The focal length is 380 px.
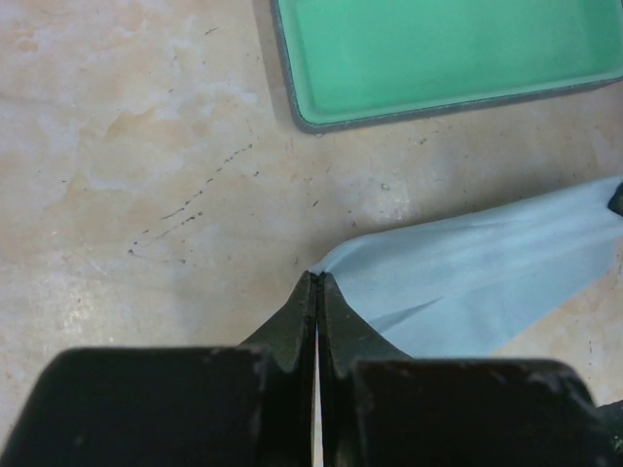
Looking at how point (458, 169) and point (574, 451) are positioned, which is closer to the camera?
point (574, 451)

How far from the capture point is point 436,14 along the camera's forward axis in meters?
0.174

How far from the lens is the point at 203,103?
0.526 feet

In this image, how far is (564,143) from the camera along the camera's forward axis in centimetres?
18.8

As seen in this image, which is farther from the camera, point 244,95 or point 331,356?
point 244,95

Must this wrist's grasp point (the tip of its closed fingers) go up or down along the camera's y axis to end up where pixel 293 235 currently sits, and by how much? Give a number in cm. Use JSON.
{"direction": "up", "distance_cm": 1.8}

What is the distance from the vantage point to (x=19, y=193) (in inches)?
5.89

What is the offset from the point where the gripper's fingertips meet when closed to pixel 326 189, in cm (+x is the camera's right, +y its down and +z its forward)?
(0.4, -3.9, 2.0)

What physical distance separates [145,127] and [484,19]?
0.162 m

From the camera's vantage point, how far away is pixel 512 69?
18.0 cm

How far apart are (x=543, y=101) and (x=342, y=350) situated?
0.581 feet

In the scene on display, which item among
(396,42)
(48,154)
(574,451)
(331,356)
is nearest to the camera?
(574,451)

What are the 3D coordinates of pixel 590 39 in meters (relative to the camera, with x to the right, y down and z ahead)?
(0.135, -0.096, 0.185)

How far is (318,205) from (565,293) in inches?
5.16

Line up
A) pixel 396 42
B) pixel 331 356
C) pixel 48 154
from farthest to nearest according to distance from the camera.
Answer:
1. pixel 396 42
2. pixel 48 154
3. pixel 331 356

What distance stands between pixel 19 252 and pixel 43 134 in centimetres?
4.8

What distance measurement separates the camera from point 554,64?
0.603 ft

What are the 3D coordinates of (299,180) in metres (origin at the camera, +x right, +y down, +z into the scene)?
(-0.008, -0.024, 0.167)

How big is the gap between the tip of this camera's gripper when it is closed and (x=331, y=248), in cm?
2.5

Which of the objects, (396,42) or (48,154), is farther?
(396,42)

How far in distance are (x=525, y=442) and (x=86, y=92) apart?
18.1cm

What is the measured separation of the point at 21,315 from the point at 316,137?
141 millimetres

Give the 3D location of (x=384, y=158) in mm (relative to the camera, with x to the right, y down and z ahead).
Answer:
(31, -35, 174)

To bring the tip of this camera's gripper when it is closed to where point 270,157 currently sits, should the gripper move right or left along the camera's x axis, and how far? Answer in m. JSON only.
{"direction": "left", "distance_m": 0.021}

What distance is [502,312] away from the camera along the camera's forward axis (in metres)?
0.176

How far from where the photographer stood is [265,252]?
0.544 ft

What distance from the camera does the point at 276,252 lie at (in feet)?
0.546
